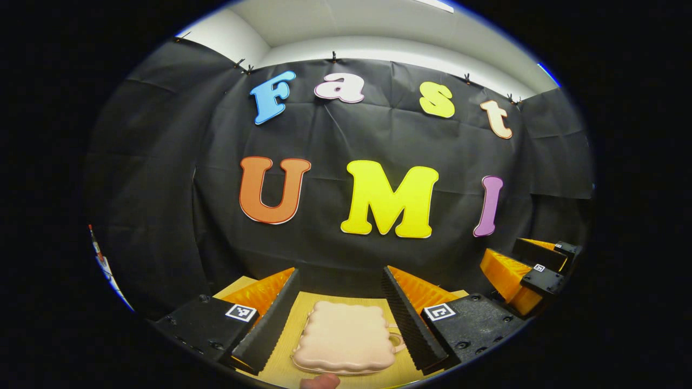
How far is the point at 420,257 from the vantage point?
57.3 cm

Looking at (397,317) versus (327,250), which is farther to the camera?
(327,250)

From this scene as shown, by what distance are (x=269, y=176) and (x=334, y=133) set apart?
0.304 m

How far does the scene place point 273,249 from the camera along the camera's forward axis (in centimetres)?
58.7

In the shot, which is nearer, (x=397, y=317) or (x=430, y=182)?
(x=397, y=317)

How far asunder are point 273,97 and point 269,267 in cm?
82.1

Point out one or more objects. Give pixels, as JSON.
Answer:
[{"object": "wooden table", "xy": [295, 324]}, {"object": "closed suitcase", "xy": [346, 337]}]

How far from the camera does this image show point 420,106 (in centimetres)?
59.8

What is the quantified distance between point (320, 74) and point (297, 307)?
1.115 metres

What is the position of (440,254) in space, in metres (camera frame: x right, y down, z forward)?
(0.380, 0.261, 0.572)

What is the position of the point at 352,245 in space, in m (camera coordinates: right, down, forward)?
(0.025, 0.194, 0.580)

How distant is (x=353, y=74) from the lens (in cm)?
59.9

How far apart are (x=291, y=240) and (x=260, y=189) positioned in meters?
0.245

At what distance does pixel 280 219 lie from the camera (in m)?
0.591

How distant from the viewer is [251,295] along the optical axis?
0.085 m

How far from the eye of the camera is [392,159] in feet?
1.939

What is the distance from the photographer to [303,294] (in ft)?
1.910
